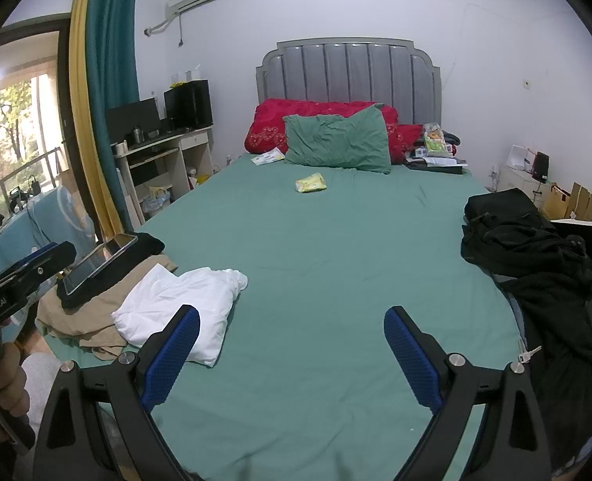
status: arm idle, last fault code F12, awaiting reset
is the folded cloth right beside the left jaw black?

No, it's white.

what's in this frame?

A bedroom seen from the gripper camera, with a large bed, pillows at the headboard, clothes piled on both sides and a desk near the curtains.

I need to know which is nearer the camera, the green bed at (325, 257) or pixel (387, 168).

green bed at (325, 257)

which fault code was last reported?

The last fault code was F12.

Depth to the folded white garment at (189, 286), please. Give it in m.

0.421

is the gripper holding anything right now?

No, the jaws are open and empty.

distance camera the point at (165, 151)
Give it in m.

1.549

